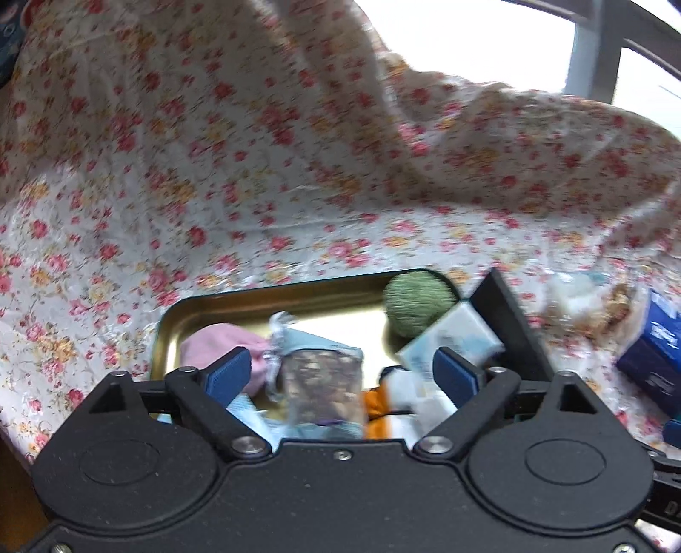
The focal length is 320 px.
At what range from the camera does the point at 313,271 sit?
371 mm

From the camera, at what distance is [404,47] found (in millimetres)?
545

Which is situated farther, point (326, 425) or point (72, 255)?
point (72, 255)

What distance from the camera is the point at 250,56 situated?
1.067 ft

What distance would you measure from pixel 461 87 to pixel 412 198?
7.59 inches

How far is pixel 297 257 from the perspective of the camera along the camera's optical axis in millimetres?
390

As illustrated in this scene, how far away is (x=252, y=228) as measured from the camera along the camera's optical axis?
401 millimetres

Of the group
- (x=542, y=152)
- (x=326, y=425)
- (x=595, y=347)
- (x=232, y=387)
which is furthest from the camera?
(x=542, y=152)

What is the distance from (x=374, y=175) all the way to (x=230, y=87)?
0.240 meters

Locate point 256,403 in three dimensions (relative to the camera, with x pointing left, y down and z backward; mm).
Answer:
(76, 108, -250)

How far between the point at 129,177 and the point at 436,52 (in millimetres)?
636

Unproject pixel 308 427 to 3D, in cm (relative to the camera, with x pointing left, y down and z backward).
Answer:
(2.4, 10.1, -19.6)

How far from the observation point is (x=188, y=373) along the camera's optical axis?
93 millimetres

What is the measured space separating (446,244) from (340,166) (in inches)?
7.11

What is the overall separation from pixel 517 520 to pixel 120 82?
50.8cm

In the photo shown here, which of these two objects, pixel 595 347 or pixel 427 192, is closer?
pixel 595 347

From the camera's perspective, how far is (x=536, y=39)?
460mm

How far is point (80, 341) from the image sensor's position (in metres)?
0.259

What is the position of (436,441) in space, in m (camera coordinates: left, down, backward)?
(-0.020, 0.036, -0.060)

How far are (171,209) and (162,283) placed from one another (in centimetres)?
9.4

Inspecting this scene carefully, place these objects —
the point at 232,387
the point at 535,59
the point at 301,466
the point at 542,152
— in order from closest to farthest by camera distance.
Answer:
the point at 301,466 < the point at 232,387 < the point at 542,152 < the point at 535,59

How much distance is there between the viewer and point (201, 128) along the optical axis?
348 mm

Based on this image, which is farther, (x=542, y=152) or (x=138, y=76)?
(x=542, y=152)
